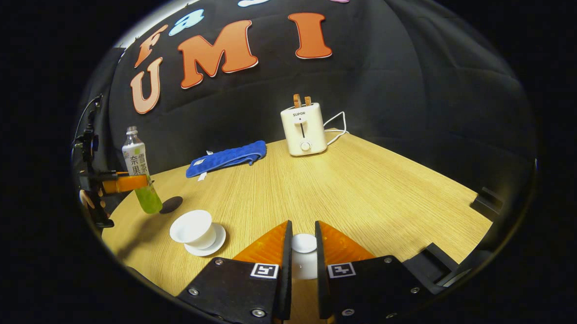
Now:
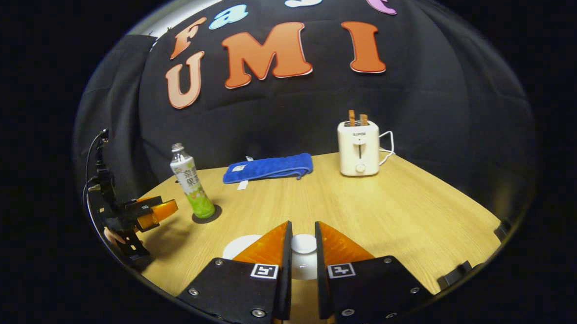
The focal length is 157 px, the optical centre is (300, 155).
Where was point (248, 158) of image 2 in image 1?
[208, 152]
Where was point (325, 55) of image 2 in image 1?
[271, 47]
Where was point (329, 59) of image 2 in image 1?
[274, 50]
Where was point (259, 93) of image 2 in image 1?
[212, 90]
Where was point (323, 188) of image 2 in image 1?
[271, 170]
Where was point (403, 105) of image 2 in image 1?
[354, 86]
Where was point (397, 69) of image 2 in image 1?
[345, 52]
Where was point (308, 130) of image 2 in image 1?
[260, 119]
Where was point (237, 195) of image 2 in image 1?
[196, 186]
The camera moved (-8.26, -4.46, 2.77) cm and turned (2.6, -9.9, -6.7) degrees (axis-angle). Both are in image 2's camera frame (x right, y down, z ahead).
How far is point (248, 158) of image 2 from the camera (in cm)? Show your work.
In image 1: (208, 152)
Lens distortion: too large to triangulate
Depth by eye ≈ 78.1 cm
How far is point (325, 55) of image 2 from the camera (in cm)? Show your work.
In image 1: (271, 47)
Lens distortion: too large to triangulate
Depth by eye ≈ 56.1 cm
